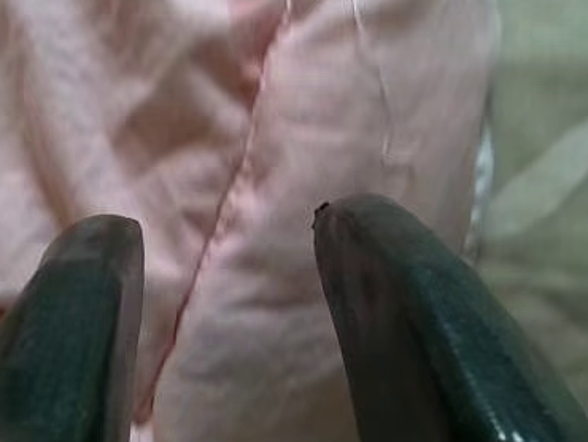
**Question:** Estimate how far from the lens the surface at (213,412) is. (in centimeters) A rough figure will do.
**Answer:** 12 cm.

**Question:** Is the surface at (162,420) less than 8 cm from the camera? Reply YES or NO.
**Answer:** NO.

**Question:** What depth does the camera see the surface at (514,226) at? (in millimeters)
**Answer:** 144 mm.

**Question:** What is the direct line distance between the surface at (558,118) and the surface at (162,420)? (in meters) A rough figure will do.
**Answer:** 0.11 m.

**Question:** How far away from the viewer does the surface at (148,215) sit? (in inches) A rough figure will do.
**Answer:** 5 in.

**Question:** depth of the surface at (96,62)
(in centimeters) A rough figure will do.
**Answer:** 13 cm.

